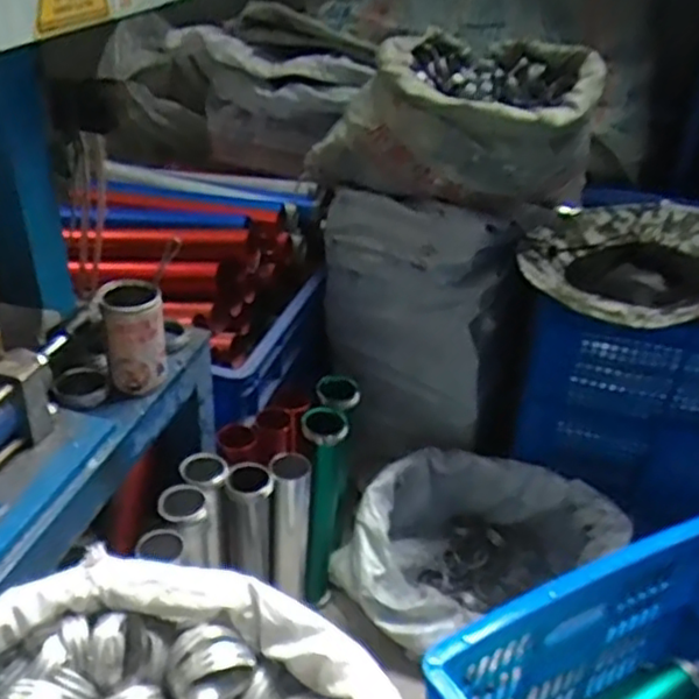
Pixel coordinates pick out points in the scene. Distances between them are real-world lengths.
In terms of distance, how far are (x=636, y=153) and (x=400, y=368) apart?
0.61m

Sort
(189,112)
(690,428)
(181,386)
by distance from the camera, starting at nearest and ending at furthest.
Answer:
(181,386), (690,428), (189,112)

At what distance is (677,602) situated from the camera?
0.89 meters

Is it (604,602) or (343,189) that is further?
(343,189)

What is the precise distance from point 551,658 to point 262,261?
0.73 m

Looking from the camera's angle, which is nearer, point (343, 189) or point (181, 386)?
point (181, 386)

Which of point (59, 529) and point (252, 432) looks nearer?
point (59, 529)

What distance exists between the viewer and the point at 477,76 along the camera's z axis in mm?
1231

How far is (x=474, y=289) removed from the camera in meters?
1.20

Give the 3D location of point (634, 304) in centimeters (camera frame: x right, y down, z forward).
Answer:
(38.3, -6.0, 99.8)

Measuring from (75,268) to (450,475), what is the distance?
0.66 meters

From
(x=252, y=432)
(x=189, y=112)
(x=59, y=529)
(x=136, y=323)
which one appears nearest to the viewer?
(x=59, y=529)

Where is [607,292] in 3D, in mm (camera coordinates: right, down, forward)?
(362, -79, 1040)

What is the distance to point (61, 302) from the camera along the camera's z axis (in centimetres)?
83.2

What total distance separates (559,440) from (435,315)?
28.6cm

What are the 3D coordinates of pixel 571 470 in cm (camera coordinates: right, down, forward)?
(36.2, 19.7, 120.9)

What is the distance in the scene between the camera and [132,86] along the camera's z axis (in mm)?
1573

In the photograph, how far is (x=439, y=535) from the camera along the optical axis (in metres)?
1.23

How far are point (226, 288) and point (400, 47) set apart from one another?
47.4cm

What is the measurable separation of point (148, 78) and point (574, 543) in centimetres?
137.3

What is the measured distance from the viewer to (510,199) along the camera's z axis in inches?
44.35

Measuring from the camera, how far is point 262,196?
1.30 metres

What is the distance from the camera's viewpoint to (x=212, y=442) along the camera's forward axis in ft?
3.20
